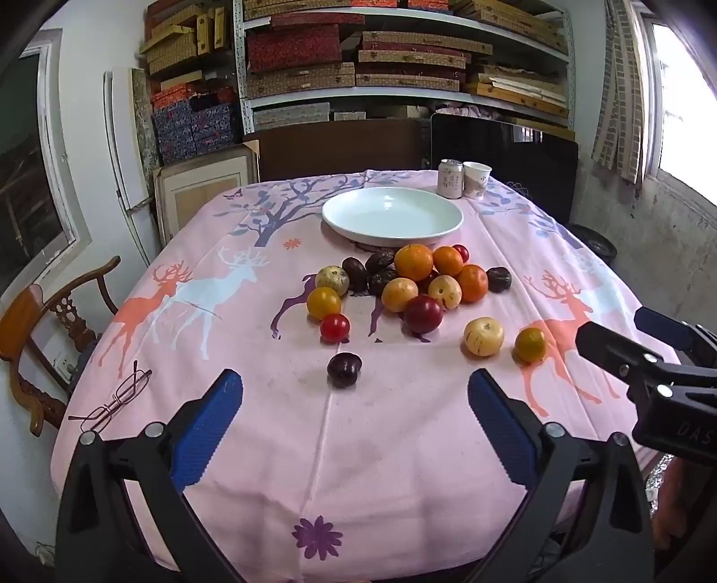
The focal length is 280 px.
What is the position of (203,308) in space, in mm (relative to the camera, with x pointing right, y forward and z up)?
(-199, 327, -17)

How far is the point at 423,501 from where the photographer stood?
0.152m

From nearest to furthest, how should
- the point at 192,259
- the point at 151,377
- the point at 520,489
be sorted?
1. the point at 520,489
2. the point at 151,377
3. the point at 192,259

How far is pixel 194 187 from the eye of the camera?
1208mm

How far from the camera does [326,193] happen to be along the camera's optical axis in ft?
2.133

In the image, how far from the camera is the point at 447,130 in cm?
110.2

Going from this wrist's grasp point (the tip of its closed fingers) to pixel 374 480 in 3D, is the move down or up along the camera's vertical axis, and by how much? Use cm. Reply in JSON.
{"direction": "down", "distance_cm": 10.1}

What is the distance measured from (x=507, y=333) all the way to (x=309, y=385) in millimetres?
224

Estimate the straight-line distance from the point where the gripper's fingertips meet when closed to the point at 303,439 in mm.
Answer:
117

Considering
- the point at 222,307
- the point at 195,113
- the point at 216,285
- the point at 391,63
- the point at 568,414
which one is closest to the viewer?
the point at 568,414

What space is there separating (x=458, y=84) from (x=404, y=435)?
1533 mm

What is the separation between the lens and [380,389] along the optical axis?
0.786 feet

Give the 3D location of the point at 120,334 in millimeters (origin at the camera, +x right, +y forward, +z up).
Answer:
(-328, 280, -54)

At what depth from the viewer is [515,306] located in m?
0.313

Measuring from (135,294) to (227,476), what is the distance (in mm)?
346

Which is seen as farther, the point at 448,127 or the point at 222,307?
the point at 448,127

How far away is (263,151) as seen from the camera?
47.58 inches

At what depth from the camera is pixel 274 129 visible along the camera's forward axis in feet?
3.813

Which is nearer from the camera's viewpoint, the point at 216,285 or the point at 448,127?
the point at 216,285

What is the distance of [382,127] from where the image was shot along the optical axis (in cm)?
117.8

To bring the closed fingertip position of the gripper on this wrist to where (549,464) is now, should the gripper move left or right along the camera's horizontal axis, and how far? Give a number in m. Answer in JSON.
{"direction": "right", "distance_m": 0.051}

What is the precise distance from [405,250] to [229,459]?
0.280m

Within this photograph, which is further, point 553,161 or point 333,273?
point 553,161

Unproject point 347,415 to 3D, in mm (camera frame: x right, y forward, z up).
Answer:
(-5, 220, -102)

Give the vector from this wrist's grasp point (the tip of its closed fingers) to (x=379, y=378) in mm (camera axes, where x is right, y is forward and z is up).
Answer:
(24, 118, -43)

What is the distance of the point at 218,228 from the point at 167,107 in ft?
4.343

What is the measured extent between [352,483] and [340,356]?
114 mm
